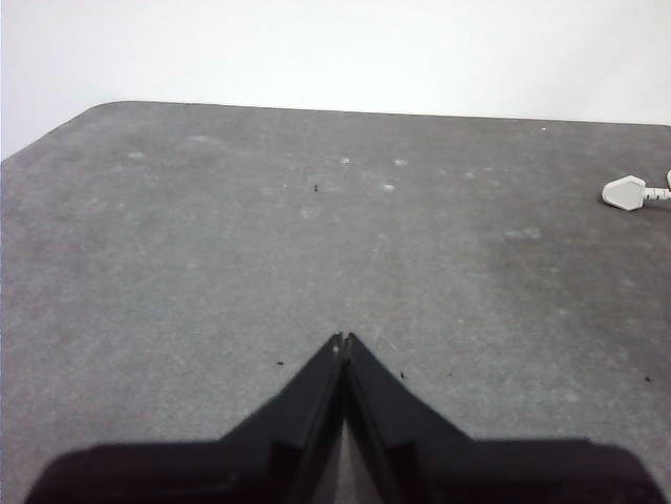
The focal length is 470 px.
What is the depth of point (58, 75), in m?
0.70
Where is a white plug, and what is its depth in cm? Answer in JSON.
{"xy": [626, 192], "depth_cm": 46.8}
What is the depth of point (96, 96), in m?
0.72
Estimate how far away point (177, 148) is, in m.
0.56
